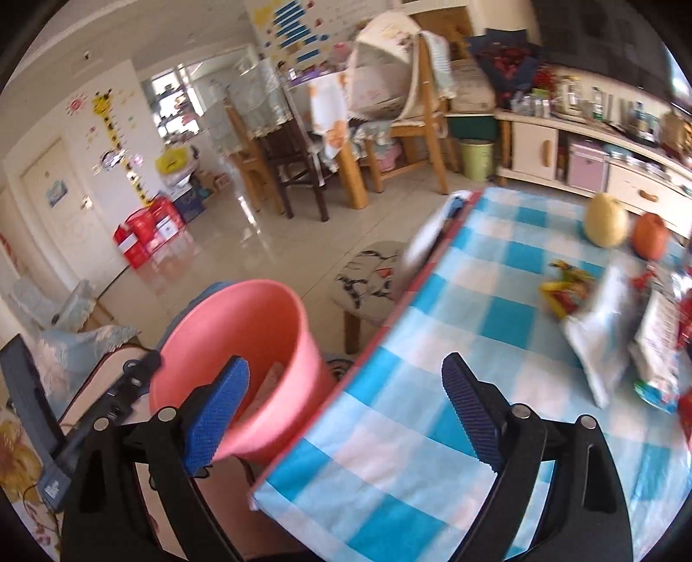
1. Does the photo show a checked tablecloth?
Yes.
